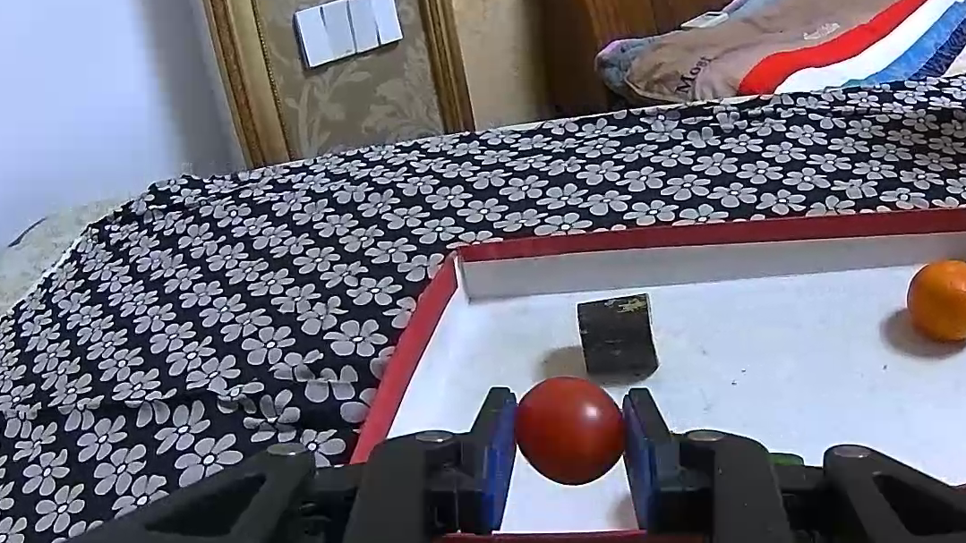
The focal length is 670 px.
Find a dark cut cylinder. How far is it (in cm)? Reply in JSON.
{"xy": [618, 335], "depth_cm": 30.2}
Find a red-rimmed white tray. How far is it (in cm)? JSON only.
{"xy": [717, 231], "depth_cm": 36.2}
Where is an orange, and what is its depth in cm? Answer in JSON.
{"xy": [947, 299], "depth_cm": 28.6}
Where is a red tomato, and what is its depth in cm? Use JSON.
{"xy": [569, 439], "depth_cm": 13.4}
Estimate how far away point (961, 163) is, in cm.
48.5
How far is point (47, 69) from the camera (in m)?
0.727
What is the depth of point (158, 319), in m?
0.423
